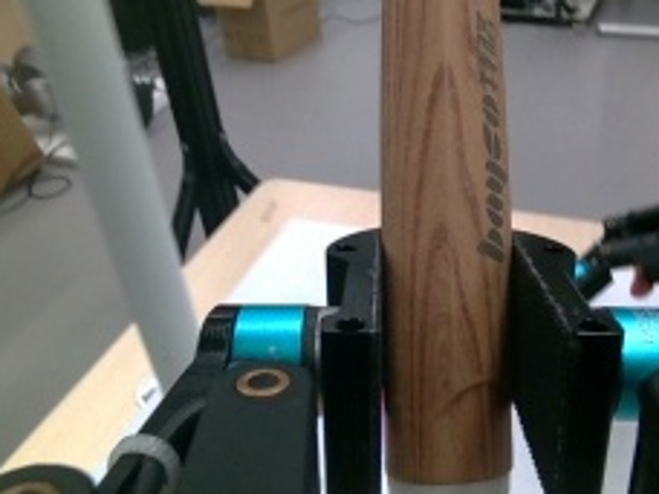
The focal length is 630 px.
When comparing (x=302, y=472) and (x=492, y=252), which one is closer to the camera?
(x=302, y=472)

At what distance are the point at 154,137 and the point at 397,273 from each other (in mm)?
2343

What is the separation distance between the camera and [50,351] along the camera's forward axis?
1.51 metres

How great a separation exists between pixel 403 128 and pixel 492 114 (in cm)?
1.4

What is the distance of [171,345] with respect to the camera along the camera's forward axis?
0.687ft

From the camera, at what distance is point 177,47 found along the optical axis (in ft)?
4.19

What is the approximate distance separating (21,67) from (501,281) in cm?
261.6

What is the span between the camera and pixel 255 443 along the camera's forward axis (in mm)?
61

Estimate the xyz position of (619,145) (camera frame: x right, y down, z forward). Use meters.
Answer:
(0.966, -0.336, 2.007)

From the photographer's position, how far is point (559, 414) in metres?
0.07

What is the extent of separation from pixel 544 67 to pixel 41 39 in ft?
8.85

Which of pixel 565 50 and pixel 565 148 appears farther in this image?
pixel 565 50

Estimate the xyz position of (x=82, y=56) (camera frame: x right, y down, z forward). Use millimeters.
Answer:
(-60, -47, 160)

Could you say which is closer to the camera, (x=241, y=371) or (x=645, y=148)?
(x=241, y=371)

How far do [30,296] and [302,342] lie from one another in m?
1.78

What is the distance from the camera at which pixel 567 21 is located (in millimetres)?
2902

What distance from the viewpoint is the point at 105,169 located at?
0.18m

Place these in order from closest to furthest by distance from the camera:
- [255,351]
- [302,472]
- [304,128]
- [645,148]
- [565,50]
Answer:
1. [302,472]
2. [255,351]
3. [645,148]
4. [304,128]
5. [565,50]

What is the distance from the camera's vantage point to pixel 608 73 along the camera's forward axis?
246.8 centimetres

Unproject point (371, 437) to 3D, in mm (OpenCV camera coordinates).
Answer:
(5, 24, 78)

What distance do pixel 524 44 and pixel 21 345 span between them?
2335 millimetres

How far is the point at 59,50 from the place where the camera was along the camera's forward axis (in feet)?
0.52

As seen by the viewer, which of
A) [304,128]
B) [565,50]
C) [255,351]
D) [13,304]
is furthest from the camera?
[565,50]
